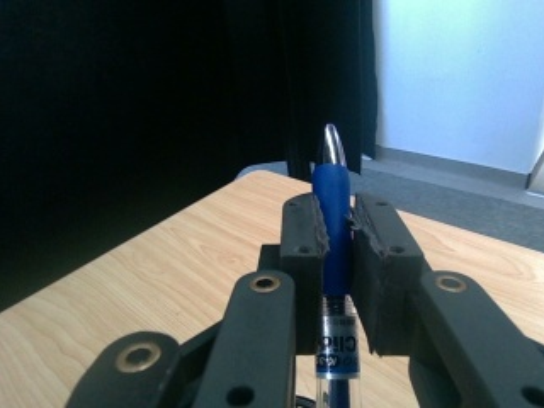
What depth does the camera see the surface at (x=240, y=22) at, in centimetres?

Approx. 132.0 cm.

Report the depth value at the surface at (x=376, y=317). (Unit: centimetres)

Approx. 7.6 cm.

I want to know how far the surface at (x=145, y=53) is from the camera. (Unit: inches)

Approx. 44.6 in.

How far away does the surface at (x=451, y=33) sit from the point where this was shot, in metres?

Approx. 1.473 m.

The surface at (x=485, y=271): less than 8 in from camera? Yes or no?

No.

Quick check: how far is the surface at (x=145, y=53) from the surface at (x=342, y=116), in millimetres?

Approx. 769 mm.

